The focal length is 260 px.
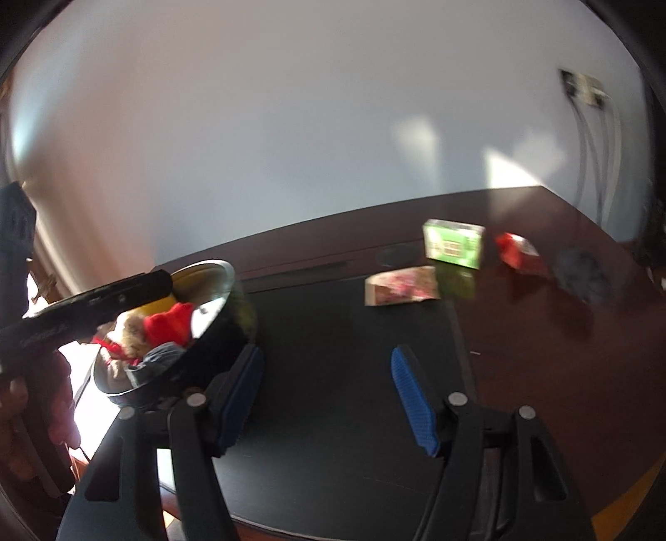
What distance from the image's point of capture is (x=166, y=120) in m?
0.456

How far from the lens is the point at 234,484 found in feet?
0.523

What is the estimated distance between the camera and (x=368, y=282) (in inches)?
13.08

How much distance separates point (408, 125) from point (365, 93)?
0.108m

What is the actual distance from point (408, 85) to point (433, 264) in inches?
14.55

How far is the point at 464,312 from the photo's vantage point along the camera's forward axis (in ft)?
0.787

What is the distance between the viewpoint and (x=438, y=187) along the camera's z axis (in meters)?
0.493

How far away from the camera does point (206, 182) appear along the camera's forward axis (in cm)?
56.1

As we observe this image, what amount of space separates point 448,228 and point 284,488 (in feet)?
1.053

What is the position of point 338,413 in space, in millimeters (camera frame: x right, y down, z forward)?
(12, 110, 199)

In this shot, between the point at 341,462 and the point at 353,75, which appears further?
the point at 353,75

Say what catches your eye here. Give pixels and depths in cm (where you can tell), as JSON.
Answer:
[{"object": "red packet", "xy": [520, 253], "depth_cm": 23.2}, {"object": "bowl", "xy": [217, 274], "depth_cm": 38.3}, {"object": "green box", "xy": [453, 243], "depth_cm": 28.4}, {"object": "dark cloth", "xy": [582, 271]}, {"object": "pink packet", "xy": [402, 287], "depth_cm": 27.5}, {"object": "mat", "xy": [333, 332], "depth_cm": 28.0}]

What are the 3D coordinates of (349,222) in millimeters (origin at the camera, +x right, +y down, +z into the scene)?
(52, -128, 512)

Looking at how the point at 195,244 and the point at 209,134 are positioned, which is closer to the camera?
the point at 209,134

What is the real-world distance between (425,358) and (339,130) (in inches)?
18.00

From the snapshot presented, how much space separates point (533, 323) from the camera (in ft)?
0.630

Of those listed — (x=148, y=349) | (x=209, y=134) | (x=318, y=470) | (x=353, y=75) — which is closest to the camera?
(x=318, y=470)

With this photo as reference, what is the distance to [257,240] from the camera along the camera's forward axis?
59.2 centimetres
